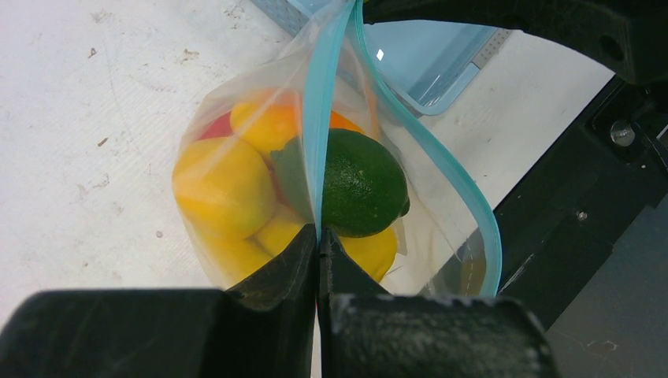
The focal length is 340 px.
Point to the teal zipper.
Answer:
(313,118)

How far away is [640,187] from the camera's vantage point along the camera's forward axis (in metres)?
0.389

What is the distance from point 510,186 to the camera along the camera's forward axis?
37.9 centimetres

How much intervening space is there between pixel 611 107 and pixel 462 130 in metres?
0.180

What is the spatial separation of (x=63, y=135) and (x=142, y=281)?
0.548 ft

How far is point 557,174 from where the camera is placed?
383 mm

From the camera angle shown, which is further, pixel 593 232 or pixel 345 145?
pixel 593 232

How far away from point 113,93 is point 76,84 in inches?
1.49

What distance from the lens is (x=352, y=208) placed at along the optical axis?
7.82 inches

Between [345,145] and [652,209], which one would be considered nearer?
[345,145]

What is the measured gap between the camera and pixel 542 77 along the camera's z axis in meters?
0.388

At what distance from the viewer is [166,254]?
343 millimetres

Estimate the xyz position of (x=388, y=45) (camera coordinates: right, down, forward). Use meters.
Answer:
(0.062, -0.162, 0.371)

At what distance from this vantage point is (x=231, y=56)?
1.171ft

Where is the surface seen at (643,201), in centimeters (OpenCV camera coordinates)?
(35.9, 1.0, 38.9)

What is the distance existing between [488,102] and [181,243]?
36.5cm

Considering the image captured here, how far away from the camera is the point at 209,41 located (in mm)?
355

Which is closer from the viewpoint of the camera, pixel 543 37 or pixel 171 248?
pixel 543 37
